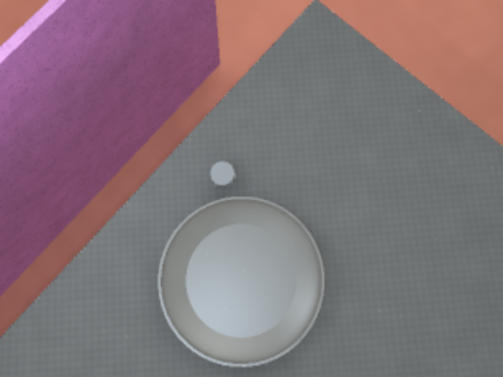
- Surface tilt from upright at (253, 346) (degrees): 65°
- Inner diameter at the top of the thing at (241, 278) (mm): 260 millimetres
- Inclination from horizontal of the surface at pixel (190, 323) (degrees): 25°
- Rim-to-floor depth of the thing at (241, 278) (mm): 23 millimetres
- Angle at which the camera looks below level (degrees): 80°
